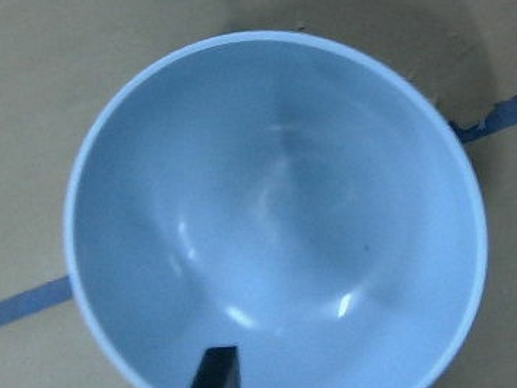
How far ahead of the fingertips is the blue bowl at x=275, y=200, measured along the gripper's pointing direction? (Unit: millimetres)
Around 124 mm

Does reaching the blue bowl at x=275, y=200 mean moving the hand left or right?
Left

